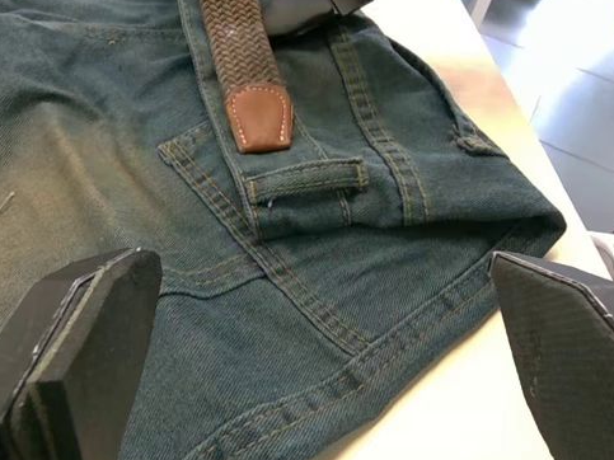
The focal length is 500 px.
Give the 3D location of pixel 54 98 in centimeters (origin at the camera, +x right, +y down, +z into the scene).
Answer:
(-11.9, -6.2, 23.4)

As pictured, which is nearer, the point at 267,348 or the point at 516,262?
the point at 516,262

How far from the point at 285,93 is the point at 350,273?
97 mm

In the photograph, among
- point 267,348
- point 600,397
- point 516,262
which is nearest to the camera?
point 600,397

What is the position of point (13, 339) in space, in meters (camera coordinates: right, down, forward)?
(-0.038, 0.014, 0.063)

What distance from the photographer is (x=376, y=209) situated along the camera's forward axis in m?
0.211

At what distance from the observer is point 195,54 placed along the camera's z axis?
254 mm

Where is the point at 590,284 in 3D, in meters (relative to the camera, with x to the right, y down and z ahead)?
(0.043, 0.008, 0.076)

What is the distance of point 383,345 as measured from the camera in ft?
0.591

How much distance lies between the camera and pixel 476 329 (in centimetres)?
19.4

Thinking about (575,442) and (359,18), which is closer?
(575,442)

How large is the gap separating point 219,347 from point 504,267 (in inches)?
4.18

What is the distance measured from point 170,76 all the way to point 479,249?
6.80 inches

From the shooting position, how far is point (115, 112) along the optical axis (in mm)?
233

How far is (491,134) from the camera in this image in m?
0.274

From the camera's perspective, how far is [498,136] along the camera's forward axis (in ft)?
0.899

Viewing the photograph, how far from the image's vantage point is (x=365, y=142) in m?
0.240

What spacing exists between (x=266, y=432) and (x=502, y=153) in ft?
0.540

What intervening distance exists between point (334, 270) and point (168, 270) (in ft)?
0.209

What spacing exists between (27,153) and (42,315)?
0.571 feet

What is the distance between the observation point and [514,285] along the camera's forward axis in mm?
94

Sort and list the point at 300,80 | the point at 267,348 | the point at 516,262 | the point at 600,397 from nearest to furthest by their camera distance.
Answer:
the point at 600,397, the point at 516,262, the point at 267,348, the point at 300,80
